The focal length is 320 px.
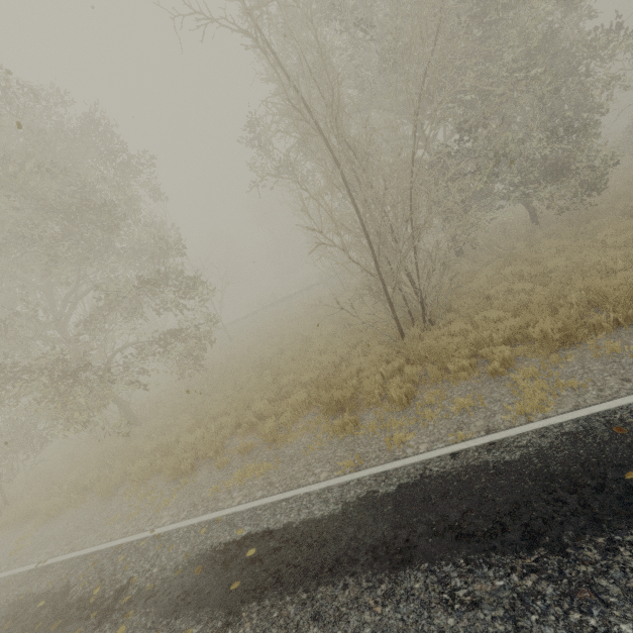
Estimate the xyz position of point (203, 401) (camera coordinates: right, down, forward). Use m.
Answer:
(-5.16, 3.87, 14.70)

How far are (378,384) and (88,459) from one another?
12369 mm

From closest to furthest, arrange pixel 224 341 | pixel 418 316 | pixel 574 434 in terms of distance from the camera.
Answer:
pixel 574 434 → pixel 418 316 → pixel 224 341

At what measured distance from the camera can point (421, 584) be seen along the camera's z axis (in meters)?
3.53

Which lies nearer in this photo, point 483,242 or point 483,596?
point 483,596

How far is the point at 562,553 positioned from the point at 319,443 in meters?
4.81

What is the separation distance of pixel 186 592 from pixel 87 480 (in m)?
8.39

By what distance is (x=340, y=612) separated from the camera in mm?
3620

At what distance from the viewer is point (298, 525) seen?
5150 millimetres

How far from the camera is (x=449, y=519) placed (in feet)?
13.5

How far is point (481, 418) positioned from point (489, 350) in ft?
5.83

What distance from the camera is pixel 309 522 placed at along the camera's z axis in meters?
5.11

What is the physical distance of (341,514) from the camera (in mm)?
4973

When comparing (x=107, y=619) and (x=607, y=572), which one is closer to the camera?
(x=607, y=572)

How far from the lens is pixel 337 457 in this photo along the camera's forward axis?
6653 mm

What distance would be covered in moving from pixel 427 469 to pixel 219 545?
375cm

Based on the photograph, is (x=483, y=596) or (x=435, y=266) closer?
(x=483, y=596)

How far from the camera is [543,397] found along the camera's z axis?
18.1 ft

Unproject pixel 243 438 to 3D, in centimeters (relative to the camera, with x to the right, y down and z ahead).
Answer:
(-213, 358, 944)

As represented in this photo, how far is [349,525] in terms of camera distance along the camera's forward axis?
4.70m

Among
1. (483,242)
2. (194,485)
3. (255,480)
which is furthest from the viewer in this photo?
(483,242)

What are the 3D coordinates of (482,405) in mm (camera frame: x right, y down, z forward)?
(3129, 1683, 6102)
